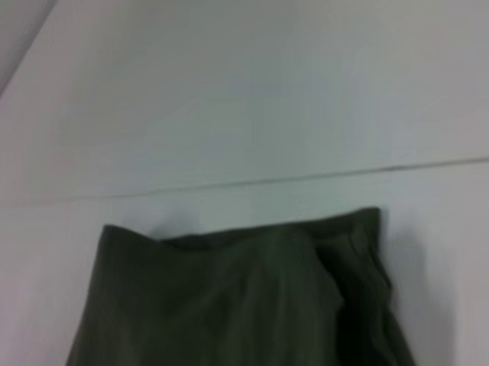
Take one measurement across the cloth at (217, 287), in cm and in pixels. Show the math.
Real size ≈ 22.3 cm
Edges: (89, 287), (390, 287)
Size in pixels = 390 − 89 = 301 px
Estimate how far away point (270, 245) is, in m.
0.322
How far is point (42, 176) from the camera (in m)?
0.599
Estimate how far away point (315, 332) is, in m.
0.256
